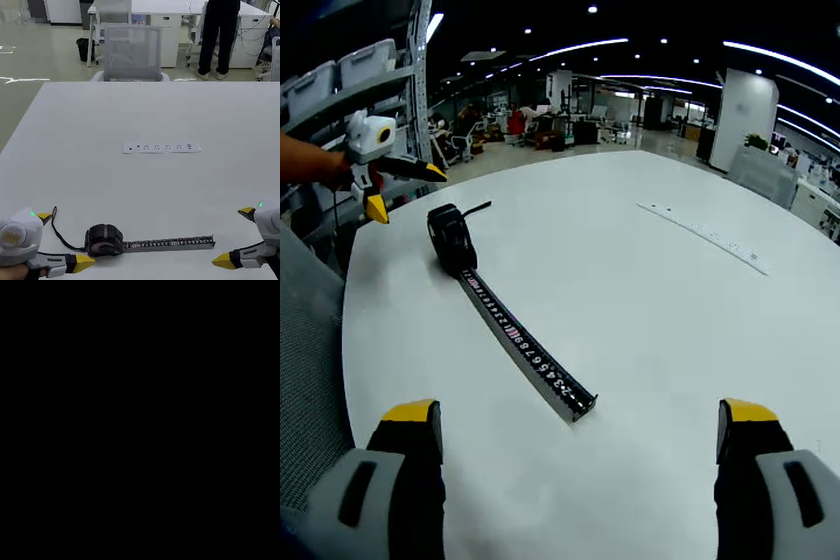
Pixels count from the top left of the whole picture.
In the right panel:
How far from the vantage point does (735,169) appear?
1.166m

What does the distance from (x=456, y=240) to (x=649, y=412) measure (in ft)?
0.940

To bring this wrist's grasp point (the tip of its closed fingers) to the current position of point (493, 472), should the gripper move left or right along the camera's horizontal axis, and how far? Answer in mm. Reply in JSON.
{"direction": "left", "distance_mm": 70}

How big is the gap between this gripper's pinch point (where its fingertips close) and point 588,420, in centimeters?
7.0

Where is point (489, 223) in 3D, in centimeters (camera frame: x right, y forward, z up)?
(-13.0, 43.2, 10.3)

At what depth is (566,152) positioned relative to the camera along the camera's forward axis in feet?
13.315

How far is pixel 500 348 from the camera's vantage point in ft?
0.760

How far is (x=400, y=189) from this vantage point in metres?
0.871

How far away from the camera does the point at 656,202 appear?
505 mm

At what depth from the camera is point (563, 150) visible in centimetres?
417.9

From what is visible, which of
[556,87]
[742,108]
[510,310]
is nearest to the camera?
[510,310]

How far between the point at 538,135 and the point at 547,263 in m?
4.595

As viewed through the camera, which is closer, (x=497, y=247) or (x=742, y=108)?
(x=497, y=247)

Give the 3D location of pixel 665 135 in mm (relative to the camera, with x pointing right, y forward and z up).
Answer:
(2479, 4867, 3591)

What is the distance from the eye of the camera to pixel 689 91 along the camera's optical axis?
13.294 feet

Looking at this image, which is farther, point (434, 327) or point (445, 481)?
point (434, 327)

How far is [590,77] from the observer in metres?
4.651

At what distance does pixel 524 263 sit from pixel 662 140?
598.0cm

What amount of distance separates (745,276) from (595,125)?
5.145 metres

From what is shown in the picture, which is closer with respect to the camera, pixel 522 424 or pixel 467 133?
pixel 522 424

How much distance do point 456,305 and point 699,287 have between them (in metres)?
0.309

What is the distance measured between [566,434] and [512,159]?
4271mm

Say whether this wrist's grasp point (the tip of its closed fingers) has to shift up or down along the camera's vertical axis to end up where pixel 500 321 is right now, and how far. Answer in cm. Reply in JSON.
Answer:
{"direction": "up", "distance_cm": 2.5}

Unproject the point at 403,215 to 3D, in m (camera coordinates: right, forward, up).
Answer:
(-0.392, 0.510, 0.162)

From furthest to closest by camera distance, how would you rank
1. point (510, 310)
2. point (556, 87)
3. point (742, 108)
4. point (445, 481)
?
point (556, 87), point (742, 108), point (510, 310), point (445, 481)

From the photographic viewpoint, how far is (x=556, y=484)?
13.4 centimetres

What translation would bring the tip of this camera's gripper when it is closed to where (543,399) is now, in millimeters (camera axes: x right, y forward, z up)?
(-30, 68, -34)
